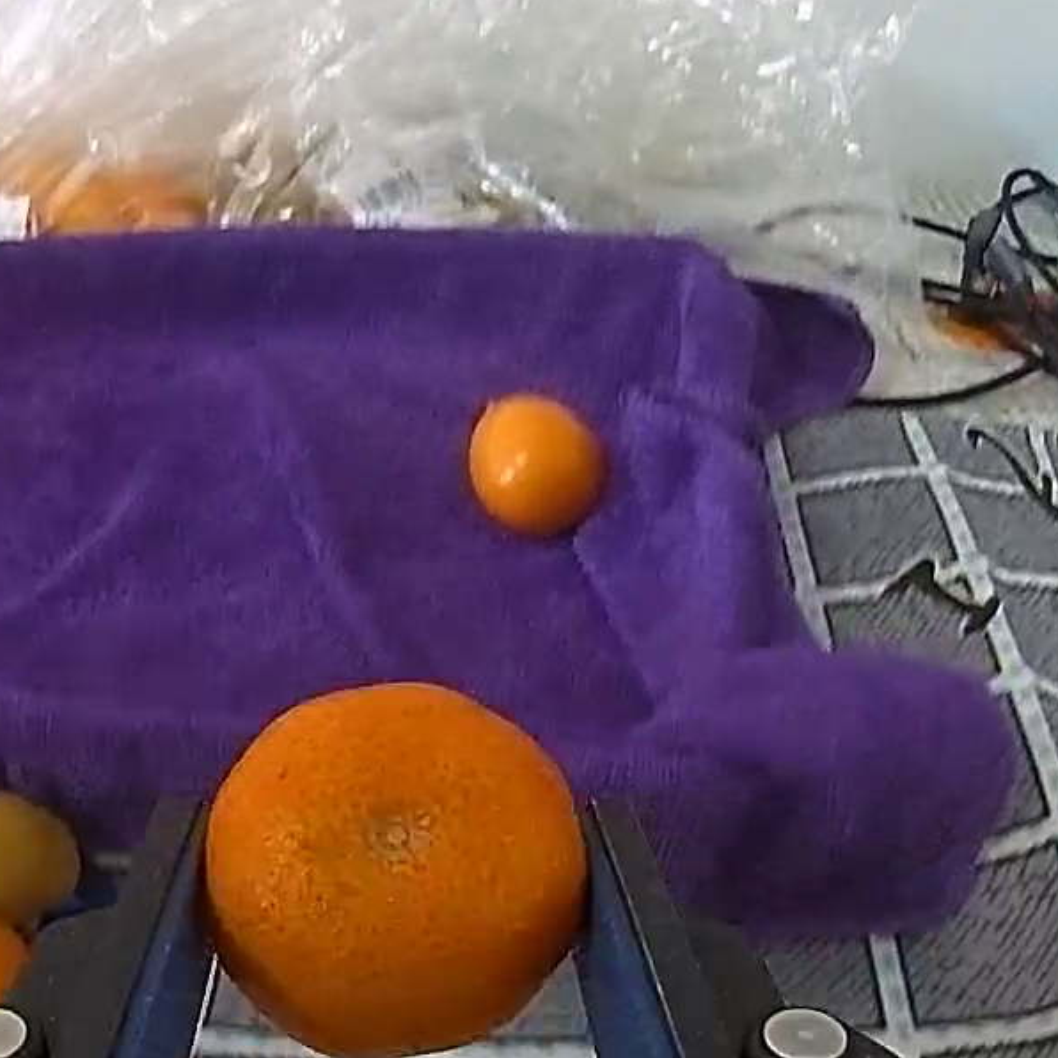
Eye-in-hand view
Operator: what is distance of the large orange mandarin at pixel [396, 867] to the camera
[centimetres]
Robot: Around 9.8 centimetres.
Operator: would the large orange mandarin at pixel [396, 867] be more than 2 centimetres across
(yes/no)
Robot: Yes.
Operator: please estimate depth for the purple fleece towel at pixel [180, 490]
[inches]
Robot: Around 11.6 inches.
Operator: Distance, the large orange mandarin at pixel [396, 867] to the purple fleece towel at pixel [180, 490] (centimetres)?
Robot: Around 21.0 centimetres.
